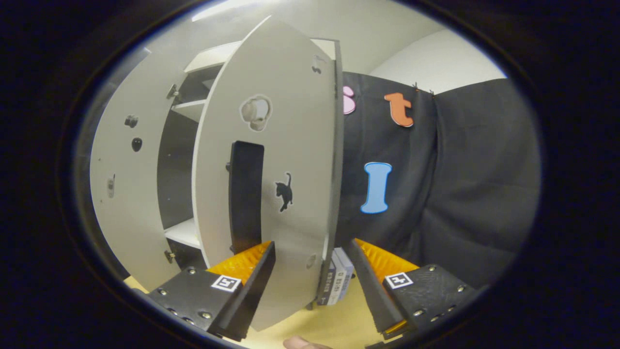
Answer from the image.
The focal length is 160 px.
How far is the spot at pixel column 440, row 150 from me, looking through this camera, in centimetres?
around 72.6 cm
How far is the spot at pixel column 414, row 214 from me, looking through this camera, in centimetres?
around 80.6 cm
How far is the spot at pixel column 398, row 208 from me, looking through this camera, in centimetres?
around 77.6 cm
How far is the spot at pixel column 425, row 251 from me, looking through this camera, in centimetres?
around 69.9 cm
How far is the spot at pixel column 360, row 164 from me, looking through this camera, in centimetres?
around 78.2 cm
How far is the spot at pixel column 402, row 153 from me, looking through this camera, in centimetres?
around 76.7 cm
